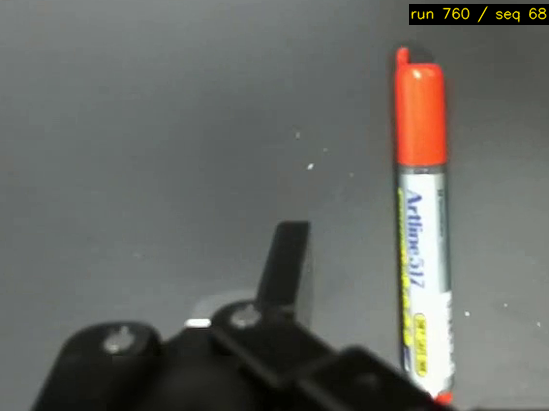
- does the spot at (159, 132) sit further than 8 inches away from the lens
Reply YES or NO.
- YES.
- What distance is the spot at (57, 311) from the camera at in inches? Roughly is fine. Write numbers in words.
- Twelve inches.
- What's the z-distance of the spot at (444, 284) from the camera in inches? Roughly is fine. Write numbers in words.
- Ten inches.
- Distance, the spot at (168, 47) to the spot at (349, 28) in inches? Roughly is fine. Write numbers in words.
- Three inches.
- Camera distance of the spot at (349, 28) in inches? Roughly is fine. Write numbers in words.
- Ten inches.
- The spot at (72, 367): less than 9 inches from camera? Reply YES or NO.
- YES.
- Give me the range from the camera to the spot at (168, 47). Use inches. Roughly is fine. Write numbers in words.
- Eleven inches.
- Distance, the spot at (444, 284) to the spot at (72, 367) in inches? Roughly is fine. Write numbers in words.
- Seven inches.
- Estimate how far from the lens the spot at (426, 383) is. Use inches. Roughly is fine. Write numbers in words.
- Eleven inches.
